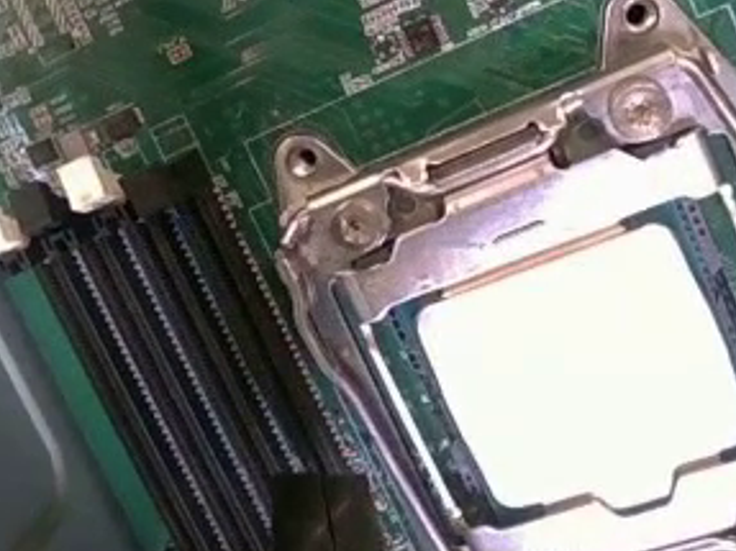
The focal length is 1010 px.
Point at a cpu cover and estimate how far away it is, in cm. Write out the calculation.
Location: (593, 367)
Edges: (460, 434), (721, 333)
Size in the image = √((721 - 460)² + (434 - 333)²) = 280 px
Real size ≈ 4.3 cm
Depth = focal length × real size / size in the image = 1010 × 4.3 / 280 = 15.5 cm
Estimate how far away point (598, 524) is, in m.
0.16
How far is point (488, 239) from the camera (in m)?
0.15
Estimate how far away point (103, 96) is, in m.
0.17
